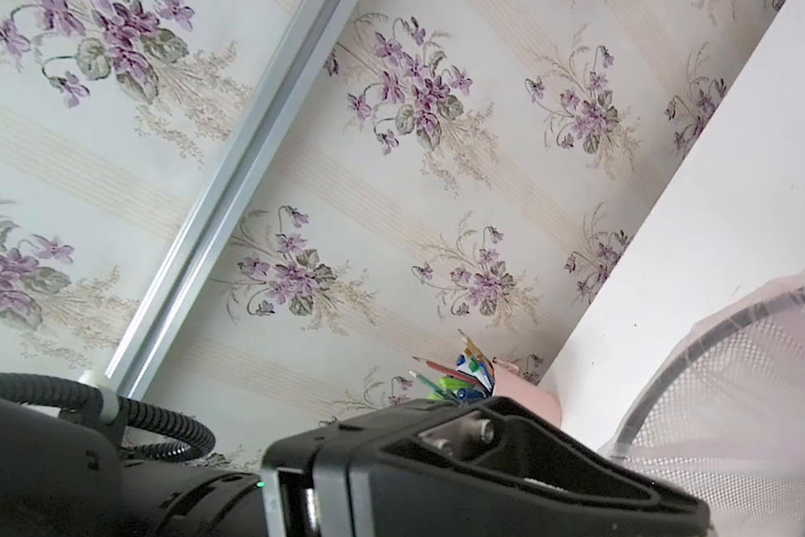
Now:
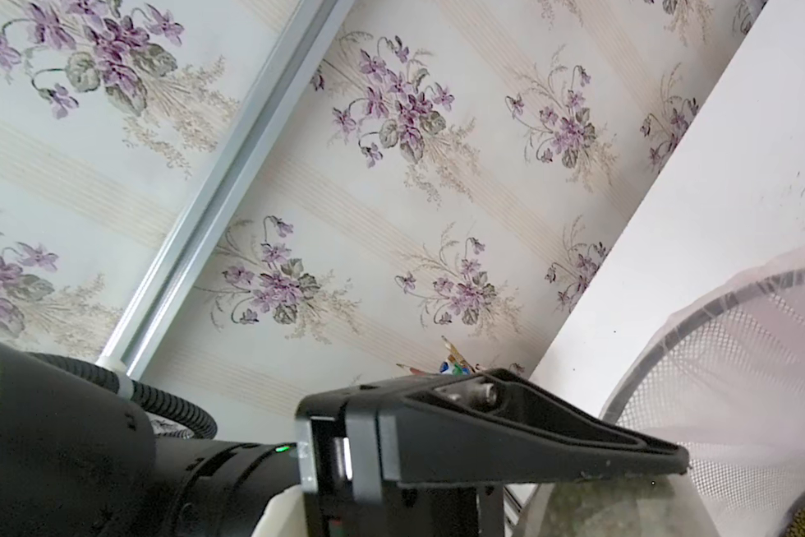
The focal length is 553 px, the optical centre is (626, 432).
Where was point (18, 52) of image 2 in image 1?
[27, 39]
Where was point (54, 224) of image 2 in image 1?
[68, 216]
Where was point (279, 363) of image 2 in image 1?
[296, 355]
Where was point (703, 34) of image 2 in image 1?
[733, 10]
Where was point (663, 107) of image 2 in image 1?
[689, 88]
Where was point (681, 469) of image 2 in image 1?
[700, 530]
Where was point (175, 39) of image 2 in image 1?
[186, 24]
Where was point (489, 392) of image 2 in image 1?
[485, 429]
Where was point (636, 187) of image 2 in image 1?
[659, 173]
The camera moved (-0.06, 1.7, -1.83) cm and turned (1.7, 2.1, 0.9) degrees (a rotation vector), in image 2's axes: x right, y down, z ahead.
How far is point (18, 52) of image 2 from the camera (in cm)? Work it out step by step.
Same point in image 1: (27, 39)
Lens distortion: small, but non-square pixels can throw off triangulation
Depth by eye ~ 40.0 cm
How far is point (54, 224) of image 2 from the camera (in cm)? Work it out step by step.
Same point in image 1: (68, 216)
Lens distortion: small, but non-square pixels can throw off triangulation
Depth by eye ~ 44.9 cm
